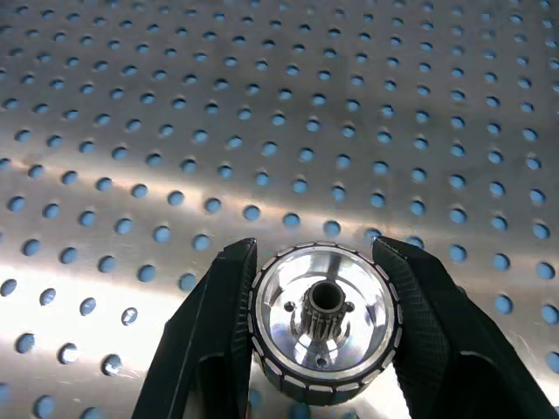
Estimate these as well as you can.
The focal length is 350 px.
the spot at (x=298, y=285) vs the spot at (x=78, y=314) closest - The spot at (x=298, y=285).
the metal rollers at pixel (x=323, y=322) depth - 7 cm.
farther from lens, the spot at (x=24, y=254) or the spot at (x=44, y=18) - The spot at (x=44, y=18).
